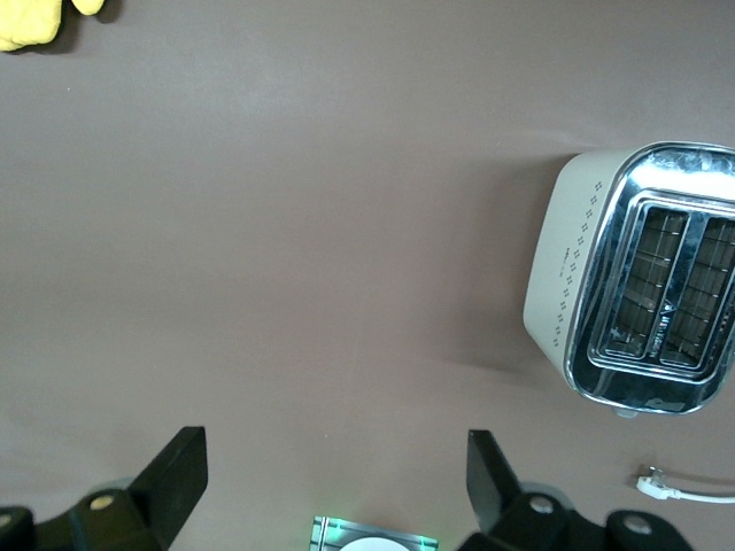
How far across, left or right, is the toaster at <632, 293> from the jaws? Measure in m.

0.27 right

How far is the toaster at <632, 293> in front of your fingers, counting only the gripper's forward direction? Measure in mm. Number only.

265

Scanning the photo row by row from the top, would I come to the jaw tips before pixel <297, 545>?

yes

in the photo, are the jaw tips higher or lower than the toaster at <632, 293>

lower

